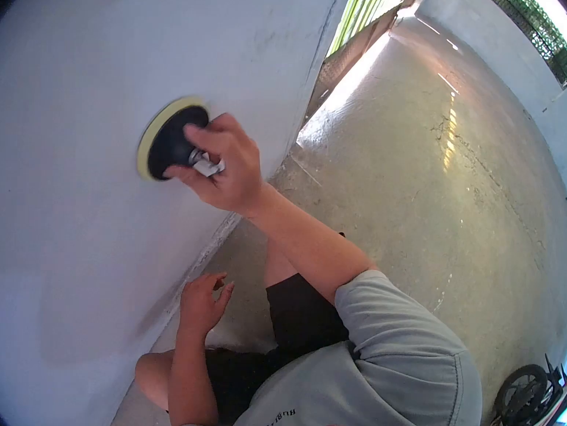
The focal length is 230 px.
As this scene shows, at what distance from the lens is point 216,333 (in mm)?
683

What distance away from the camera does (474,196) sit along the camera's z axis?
3.232 ft

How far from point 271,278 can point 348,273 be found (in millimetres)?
162

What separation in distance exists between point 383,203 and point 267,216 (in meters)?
0.73

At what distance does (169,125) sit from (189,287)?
321 millimetres

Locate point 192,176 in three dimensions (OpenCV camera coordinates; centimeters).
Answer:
(-9.1, -3.7, 21.5)

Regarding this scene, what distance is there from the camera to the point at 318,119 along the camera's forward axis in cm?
95.7

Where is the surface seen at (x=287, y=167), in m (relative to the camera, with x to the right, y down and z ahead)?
(0.014, -0.177, 0.868)

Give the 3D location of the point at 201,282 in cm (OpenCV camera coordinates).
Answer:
(-15.7, 13.1, 40.0)

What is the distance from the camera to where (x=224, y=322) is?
0.69 m

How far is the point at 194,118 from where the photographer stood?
0.20 metres

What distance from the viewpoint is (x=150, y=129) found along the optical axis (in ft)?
0.52

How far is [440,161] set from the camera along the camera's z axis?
0.99m

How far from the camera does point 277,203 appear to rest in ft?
0.97

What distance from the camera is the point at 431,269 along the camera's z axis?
0.84 m
